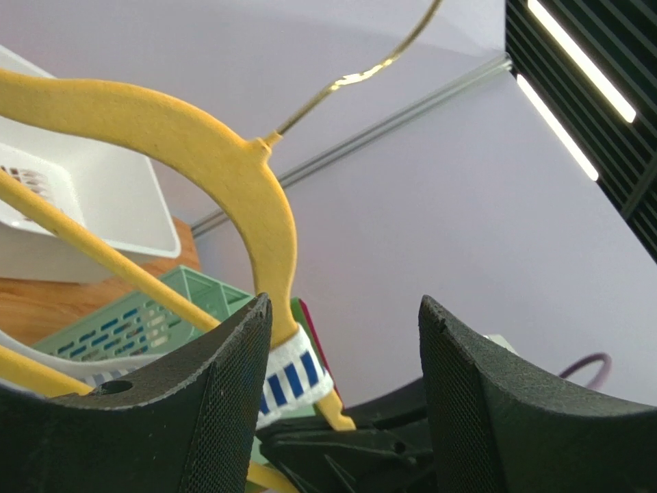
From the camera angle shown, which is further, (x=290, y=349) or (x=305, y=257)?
(x=305, y=257)

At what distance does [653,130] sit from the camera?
254.3cm

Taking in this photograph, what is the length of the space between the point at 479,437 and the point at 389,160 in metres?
1.104

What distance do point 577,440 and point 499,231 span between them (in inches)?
39.57

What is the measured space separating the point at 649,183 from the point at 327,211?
8.631 feet

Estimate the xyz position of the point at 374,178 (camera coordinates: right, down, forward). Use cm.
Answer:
(12.0, -17.5, 114.4)

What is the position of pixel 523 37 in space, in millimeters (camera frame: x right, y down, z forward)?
(1542, -1655, 3445)

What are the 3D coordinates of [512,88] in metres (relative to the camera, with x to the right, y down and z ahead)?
(0.456, -0.391, 1.082)

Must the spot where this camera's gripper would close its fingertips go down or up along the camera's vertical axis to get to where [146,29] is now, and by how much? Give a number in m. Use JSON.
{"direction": "up", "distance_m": 0.383}

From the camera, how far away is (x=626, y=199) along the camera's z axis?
10.191 feet

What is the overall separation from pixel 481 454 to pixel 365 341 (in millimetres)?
946

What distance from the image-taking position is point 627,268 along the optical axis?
868 millimetres

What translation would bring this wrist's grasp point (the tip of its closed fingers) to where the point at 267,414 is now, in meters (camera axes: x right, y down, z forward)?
(-0.035, 0.062, 0.070)

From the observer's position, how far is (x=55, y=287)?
0.699m

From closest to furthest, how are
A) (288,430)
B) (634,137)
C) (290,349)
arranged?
(290,349) → (288,430) → (634,137)

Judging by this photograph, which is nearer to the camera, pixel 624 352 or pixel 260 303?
pixel 260 303

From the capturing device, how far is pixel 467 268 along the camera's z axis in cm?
98.3

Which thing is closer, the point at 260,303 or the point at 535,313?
the point at 260,303

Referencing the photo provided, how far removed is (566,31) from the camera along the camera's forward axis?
2917 mm

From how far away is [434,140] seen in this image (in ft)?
3.658

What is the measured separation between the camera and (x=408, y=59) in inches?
40.23

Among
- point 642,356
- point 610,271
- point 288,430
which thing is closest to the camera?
point 288,430

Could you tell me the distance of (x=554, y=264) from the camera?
0.920 m

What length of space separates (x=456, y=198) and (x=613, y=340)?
0.442 m

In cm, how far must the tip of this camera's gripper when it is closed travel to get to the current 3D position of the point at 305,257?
98.9

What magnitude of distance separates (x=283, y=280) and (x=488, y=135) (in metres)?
1.004

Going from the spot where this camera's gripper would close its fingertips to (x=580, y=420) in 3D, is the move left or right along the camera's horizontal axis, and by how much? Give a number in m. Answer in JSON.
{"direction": "right", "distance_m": 0.022}
